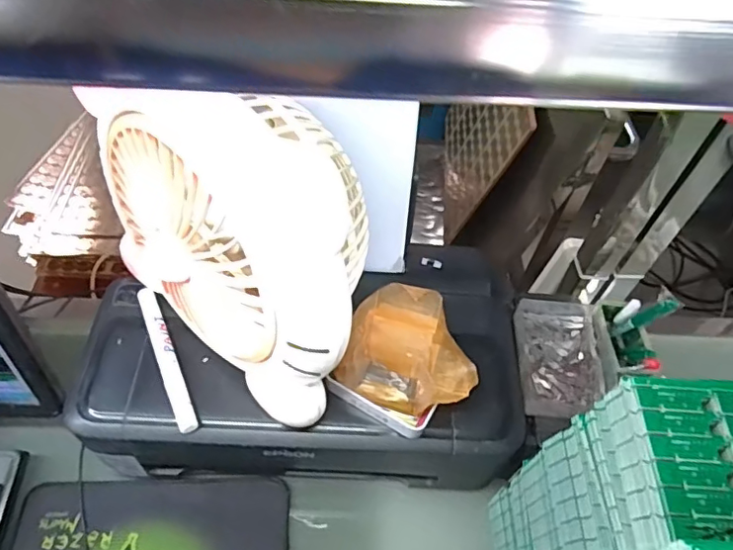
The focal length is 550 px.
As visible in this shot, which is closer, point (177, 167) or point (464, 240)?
point (177, 167)

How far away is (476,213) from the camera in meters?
1.281

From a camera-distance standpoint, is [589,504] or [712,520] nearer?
[712,520]

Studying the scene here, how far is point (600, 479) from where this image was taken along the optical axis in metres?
0.330

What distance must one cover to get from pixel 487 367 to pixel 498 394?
2.7 cm

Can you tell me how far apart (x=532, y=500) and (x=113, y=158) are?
42.2 centimetres

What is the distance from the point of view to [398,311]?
478mm

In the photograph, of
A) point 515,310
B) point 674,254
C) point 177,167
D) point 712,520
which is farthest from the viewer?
point 674,254

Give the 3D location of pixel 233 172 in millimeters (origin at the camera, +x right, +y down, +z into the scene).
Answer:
(-80, -61, 328)

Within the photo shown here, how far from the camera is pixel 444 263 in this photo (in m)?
0.576

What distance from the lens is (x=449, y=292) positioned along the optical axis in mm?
551

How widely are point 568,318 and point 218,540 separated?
407mm

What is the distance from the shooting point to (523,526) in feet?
1.535

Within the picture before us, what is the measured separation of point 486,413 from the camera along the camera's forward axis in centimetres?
47.8

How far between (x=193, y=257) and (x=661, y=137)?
384mm

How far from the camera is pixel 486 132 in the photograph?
130.1cm

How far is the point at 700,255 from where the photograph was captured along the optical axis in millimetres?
1823

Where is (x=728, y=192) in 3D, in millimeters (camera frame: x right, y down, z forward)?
(1199, -273, 1816)

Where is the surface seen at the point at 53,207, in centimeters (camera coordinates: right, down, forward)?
(-72.5, -15.7, 127.1)

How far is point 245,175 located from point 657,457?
269 millimetres

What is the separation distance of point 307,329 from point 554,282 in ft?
1.318

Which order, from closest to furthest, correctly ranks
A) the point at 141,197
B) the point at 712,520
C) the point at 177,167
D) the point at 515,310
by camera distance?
1. the point at 712,520
2. the point at 177,167
3. the point at 141,197
4. the point at 515,310

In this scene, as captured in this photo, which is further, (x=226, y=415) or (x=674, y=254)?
(x=674, y=254)
